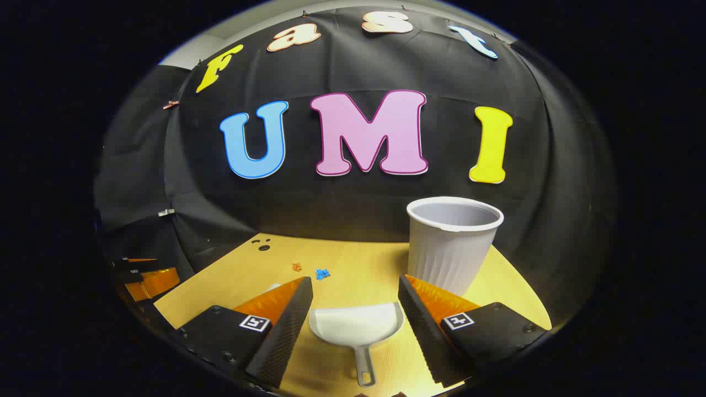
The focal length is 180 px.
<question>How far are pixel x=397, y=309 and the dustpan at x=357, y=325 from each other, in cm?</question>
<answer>10.5</answer>
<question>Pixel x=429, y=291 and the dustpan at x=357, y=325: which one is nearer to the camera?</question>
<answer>pixel x=429, y=291</answer>
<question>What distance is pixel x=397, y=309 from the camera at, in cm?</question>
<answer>33.5</answer>
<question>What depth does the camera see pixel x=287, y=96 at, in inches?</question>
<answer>19.4</answer>
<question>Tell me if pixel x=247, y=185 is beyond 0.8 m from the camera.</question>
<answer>no</answer>
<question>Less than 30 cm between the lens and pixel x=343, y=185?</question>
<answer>no</answer>
